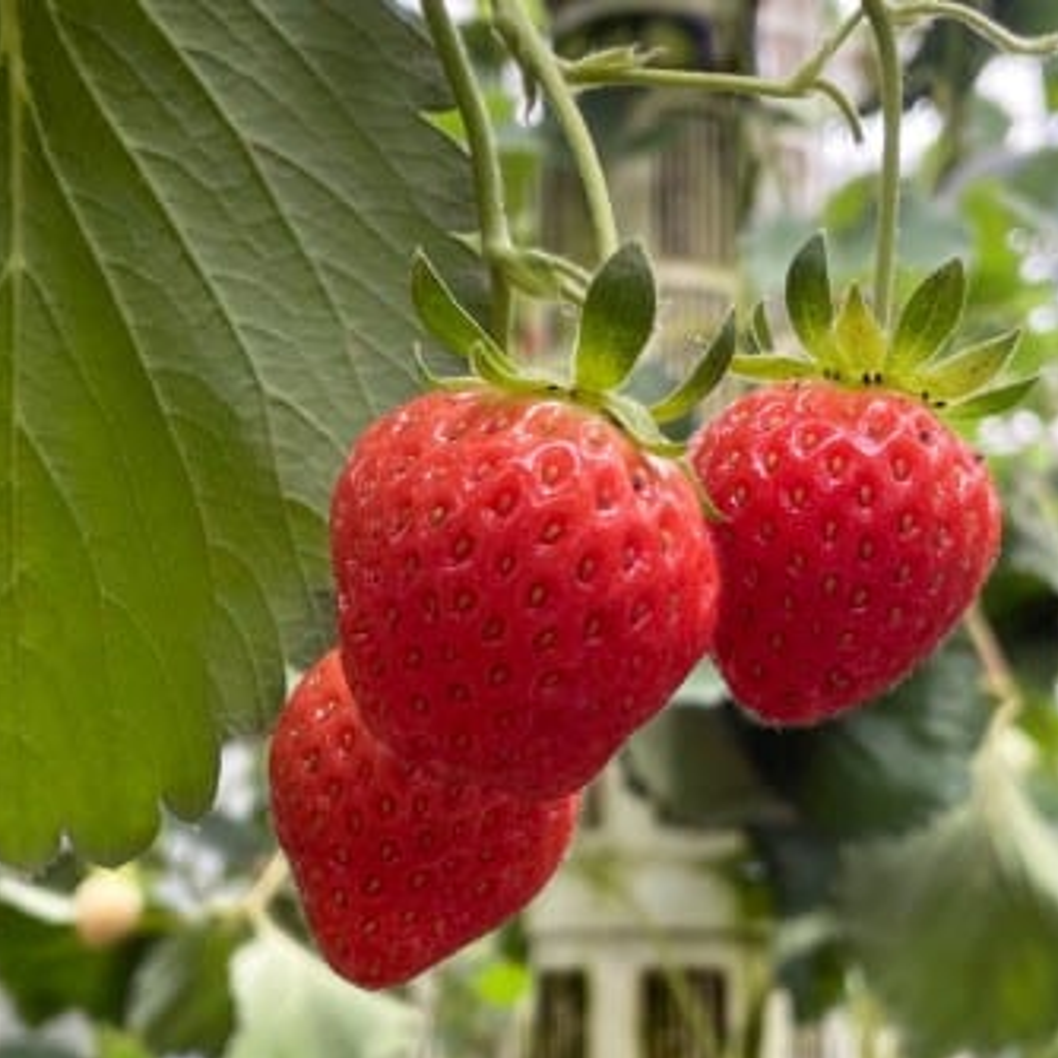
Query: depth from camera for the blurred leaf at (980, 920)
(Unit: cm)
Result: Depth: 78.9 centimetres.
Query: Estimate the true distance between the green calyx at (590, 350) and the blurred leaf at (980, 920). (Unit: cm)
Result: About 47.7 centimetres apart.
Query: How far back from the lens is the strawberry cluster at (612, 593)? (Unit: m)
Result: The depth is 0.320 metres.
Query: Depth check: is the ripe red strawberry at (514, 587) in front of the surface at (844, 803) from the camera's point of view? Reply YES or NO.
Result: YES
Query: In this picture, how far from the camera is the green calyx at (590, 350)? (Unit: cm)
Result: Roughly 33.1 centimetres.
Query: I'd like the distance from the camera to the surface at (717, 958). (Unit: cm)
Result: The depth is 81.8 centimetres.
